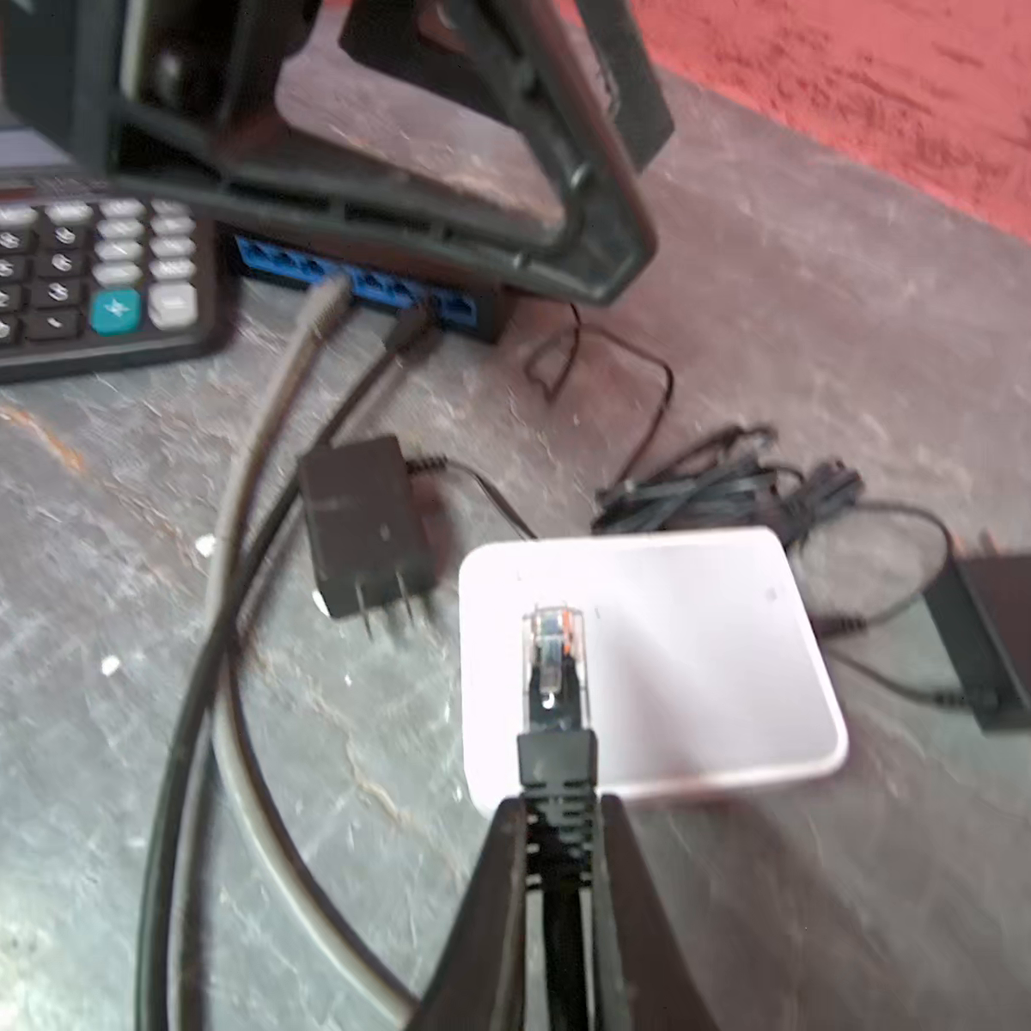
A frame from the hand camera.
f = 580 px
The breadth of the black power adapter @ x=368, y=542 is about 3.4 cm.
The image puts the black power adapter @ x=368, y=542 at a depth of 17.8 cm.
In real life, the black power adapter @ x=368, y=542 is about 5.3 cm long.
